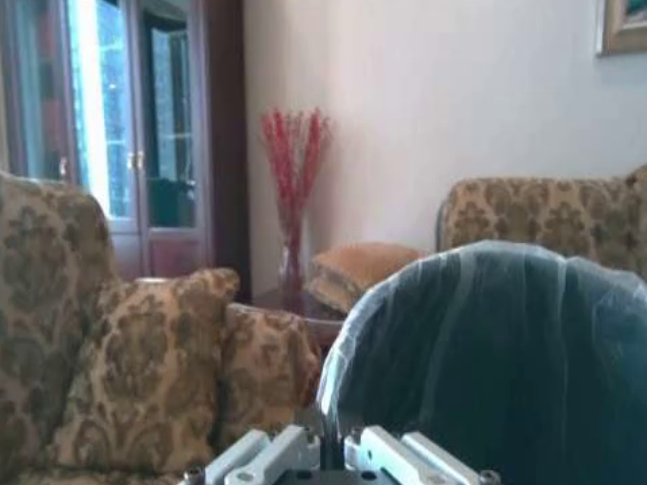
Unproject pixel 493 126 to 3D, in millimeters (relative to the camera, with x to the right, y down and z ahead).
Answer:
(824, -423, 2196)

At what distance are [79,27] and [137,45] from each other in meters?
0.48

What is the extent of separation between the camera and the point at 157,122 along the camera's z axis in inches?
93.53

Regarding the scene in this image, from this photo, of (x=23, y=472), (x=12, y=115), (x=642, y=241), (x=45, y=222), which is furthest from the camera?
(x=12, y=115)

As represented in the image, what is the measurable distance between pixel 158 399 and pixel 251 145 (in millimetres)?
1776

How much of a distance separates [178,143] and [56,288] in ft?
4.33

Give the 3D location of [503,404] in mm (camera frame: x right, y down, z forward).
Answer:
(112, 76, 274)

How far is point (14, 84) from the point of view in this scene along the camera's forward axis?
267.4cm

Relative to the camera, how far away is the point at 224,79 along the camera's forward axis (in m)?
2.38

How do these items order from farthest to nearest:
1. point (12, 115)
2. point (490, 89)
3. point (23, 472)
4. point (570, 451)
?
point (12, 115)
point (490, 89)
point (23, 472)
point (570, 451)

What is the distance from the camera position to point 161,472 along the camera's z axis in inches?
36.36

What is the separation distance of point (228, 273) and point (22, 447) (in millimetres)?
567

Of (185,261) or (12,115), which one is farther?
(12,115)

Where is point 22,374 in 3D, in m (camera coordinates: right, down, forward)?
(-0.711, 0.234, 0.984)

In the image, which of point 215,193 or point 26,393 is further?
point 215,193

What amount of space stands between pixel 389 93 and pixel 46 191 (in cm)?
168.8

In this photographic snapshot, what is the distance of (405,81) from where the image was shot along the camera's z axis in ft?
7.59

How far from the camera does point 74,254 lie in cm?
118.6

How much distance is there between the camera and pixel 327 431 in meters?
0.19

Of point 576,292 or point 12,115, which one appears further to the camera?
point 12,115

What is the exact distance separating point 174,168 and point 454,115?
1470 mm

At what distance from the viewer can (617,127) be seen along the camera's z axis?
2.04 m

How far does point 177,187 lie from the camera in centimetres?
235.2
